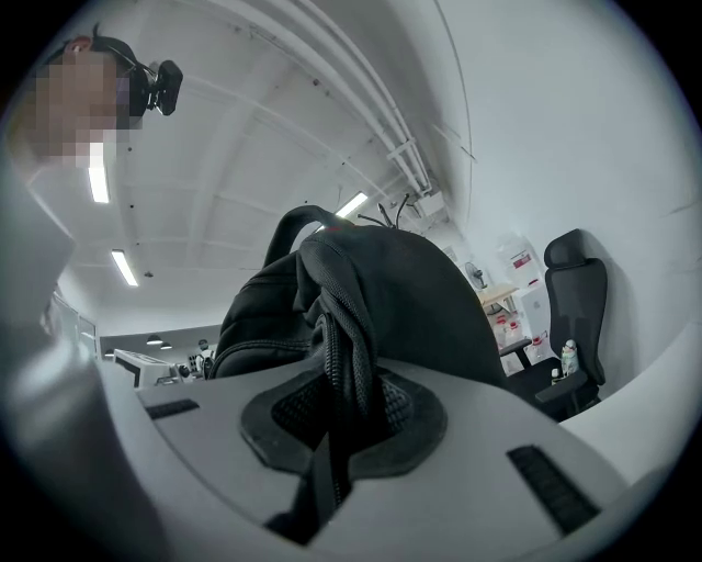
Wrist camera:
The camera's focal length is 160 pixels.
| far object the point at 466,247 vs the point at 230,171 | The point at 466,247. |
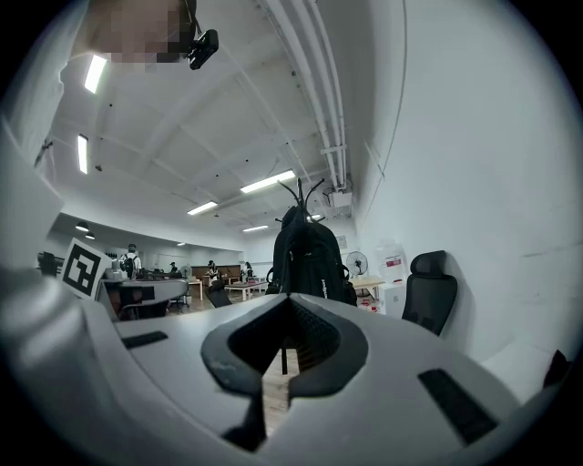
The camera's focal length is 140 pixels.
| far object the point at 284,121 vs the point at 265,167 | The point at 265,167. |
